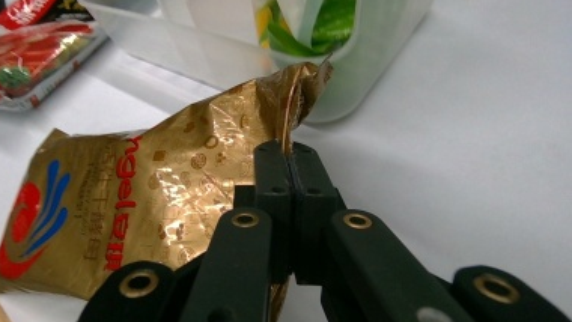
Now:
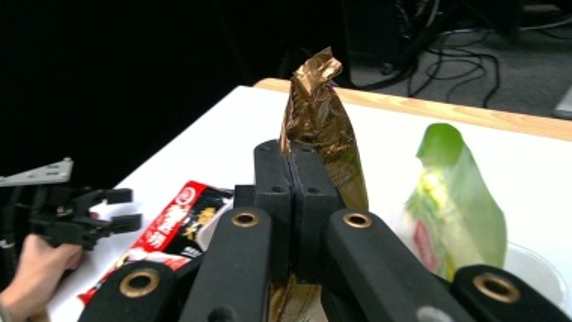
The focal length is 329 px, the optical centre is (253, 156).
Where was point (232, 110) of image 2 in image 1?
out of view
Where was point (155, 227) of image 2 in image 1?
[22, 5]
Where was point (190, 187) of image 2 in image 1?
out of view
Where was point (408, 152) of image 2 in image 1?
out of view
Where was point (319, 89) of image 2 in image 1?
moved
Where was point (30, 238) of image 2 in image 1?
out of view
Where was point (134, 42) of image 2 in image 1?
out of view
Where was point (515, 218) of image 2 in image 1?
out of view
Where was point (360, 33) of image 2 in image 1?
out of view
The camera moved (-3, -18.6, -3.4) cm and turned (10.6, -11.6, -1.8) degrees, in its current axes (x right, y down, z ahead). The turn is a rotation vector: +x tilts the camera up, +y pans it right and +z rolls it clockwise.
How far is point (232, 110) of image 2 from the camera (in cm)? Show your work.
Same point in image 1: out of view, so can't triangulate
Depth by eye ≈ 63.6 cm
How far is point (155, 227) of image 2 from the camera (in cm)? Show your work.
Same point in image 1: (22, 5)
Lens distortion: small
Without the rotation = (22, 5) rotated by (-10.6, 11.6, 1.8) degrees = (123, 80)
Parallax in y = 80 - 227 = -147 px
Pixels from centre = 80 - 156 = -76 px
Depth = (focal length * move down - pixels from centre * move ahead) / parallax = (329 * (-18.6) - (-76) * (-3.4)) / (-147) = (-6119.4 - 258.4) / (-147) = -6377.8 / (-147) = 43.4 cm
